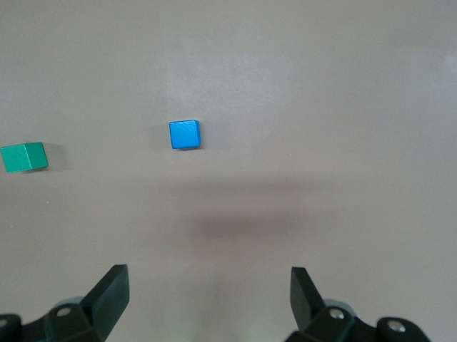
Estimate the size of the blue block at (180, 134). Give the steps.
Physical span ≈ 5.3 cm
Endpoints: (170, 136), (199, 133)
Apparent span = sqrt((199 - 170)^2 + (136 - 133)^2) = 29 px
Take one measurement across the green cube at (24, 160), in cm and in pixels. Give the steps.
Physical span ≈ 5.0 cm
Endpoints: (21, 144), (26, 170)
Apparent span = sqrt((26 - 21)^2 + (170 - 144)^2) = 26 px
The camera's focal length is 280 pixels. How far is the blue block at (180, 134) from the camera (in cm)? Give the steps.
Distance from the camera = focal length * physical span / apparent span = 280 * 5.3 / 29 = 51.2 cm
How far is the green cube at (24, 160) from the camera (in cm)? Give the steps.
Distance from the camera = focal length * physical span / apparent span = 280 * 5.0 / 26 = 53.8 cm
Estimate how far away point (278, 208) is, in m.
0.580
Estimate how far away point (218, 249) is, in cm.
59.5
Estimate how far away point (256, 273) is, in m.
0.605
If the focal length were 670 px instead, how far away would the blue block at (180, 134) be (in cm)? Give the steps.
Distance from the camera = focal length * physical span / apparent span = 670 * 5.3 / 29 = 122.4 cm
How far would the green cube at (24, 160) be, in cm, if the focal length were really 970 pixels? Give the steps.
Distance from the camera = focal length * physical span / apparent span = 970 * 5.0 / 26 = 186.5 cm
